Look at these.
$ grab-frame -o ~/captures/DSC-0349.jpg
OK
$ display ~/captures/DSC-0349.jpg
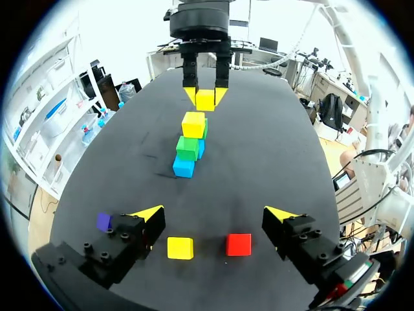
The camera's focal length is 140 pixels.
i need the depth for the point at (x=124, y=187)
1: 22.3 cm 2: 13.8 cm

1

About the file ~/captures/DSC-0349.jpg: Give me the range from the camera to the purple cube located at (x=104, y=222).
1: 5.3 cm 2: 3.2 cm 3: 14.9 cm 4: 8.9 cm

3

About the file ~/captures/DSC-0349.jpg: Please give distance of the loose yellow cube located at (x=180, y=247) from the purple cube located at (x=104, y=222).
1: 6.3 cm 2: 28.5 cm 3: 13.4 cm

3

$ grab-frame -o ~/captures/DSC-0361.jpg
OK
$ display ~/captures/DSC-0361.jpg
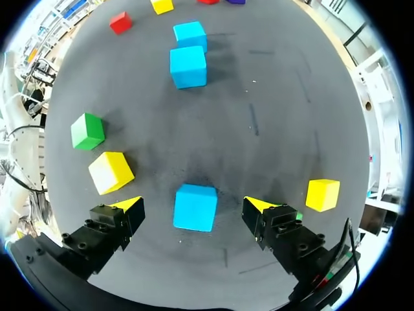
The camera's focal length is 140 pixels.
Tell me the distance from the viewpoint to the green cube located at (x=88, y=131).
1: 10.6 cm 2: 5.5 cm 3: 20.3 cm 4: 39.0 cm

1

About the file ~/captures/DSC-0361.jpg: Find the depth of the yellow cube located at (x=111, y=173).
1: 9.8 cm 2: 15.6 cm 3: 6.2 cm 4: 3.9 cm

1

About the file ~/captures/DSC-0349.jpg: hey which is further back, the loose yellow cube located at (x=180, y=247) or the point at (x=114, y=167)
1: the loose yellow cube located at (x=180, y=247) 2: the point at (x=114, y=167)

2

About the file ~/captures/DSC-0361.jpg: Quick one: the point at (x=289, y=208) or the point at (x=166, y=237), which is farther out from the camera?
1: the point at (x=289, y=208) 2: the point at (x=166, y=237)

2

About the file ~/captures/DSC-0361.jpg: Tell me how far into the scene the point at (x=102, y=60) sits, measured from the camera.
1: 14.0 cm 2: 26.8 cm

1

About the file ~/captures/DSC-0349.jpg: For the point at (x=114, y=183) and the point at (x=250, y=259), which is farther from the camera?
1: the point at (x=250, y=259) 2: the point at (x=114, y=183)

2

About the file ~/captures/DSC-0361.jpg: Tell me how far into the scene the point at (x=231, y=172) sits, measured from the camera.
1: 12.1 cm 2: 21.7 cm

1

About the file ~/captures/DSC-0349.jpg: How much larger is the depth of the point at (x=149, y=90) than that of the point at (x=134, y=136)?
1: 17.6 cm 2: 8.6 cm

1

